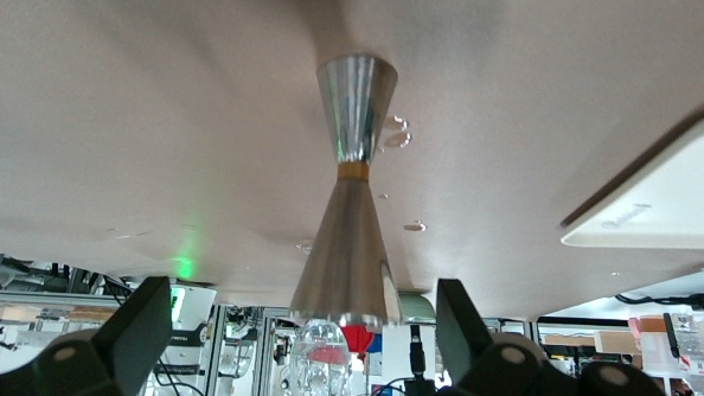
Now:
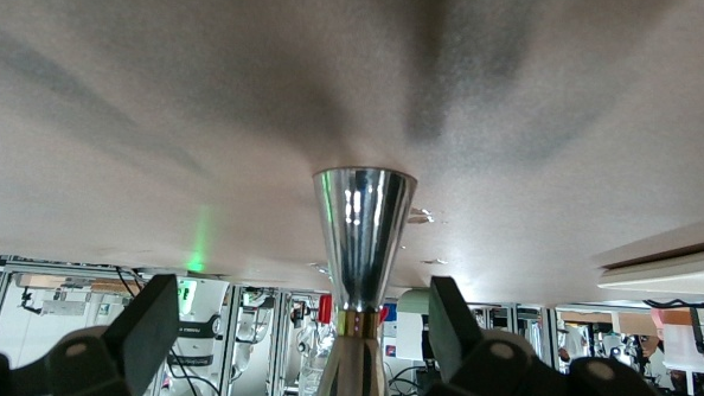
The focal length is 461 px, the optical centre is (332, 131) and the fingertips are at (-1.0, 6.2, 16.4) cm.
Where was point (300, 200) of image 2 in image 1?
[304, 113]
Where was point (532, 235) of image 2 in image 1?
[495, 162]
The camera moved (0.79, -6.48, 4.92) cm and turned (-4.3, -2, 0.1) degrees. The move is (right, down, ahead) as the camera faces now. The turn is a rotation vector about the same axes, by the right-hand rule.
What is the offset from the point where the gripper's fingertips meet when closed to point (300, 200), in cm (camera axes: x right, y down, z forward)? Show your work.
Match in image 1: (304, 113)
Lens distortion: small
Corrected for the turn = (304, 113) rotated by (4.3, 2, -0.1) degrees = (320, 78)
Shift in y = 78 - 200 = -122 px
Pixels from centre = 78 - 131 = -53 px
Depth = (focal length * move down - pixels from centre * move ahead) / shift = (461 * (-6.48) - (-53) * 4.92) / (-122) = (-2987.28 - (-260.76)) / (-122) = -2726.52 / (-122) = 22.3 cm
Right of the camera = (x - centre x) * depth / focal length = (300 - 332) * 22.3 / 461 = -1.5 cm
Down from the camera = (y - centre y) * depth / focal length = (200 - 131) * 22.3 / 461 = 3.3 cm
From the fingertips = (right, down, depth) - fingertips = (-1.5, 3.3, 22.3) - (-1.0, 6.2, 16.4) = (-0.5, -2.9, 5.9) cm
Would closing now pinch that exact spot? no
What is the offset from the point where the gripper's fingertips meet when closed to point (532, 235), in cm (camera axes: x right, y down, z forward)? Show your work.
Match in image 1: (495, 162)
Lens distortion: small
Corrected for the turn = (495, 162) rotated by (4.3, 2, -0.1) degrees = (513, 127)
Shift in y = 127 - 235 = -108 px
Pixels from centre = 127 - 131 = -4 px
Depth = (focal length * move down - pixels from centre * move ahead) / shift = (461 * (-6.48) - (-4) * 4.92) / (-108) = (-2987.28 - (-19.68)) / (-108) = -2967.6 / (-108) = 27.5 cm
Right of the camera ≈ 12.1 cm
Down from the camera ≈ 6.2 cm
From the fingertips = (right, down, depth) - fingertips = (12.1, 6.2, 27.5) - (-1.0, 6.2, 16.4) = (13.1, 0.0, 11.1) cm
Would closing now pinch that exact spot? no
